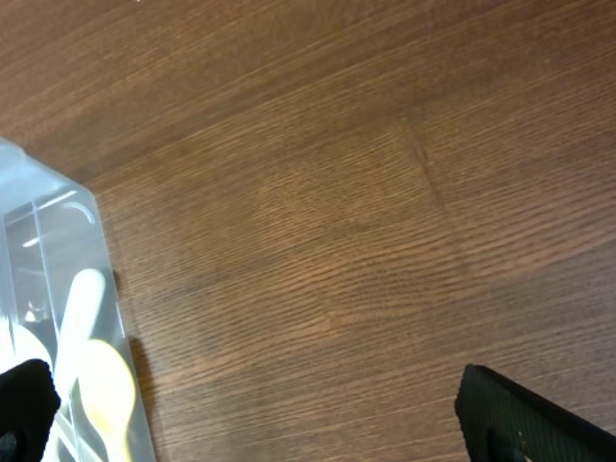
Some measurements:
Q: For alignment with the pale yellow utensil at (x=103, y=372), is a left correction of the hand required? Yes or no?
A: Yes.
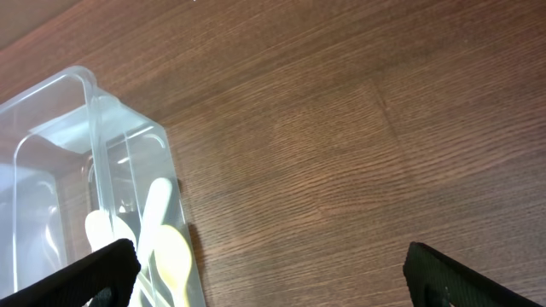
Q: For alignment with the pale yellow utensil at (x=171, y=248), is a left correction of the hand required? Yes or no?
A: Yes.
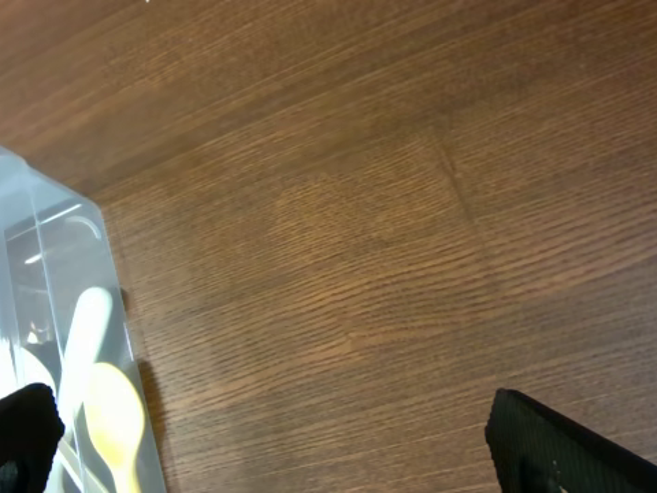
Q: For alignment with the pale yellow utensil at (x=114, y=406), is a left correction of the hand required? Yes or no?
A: Yes.
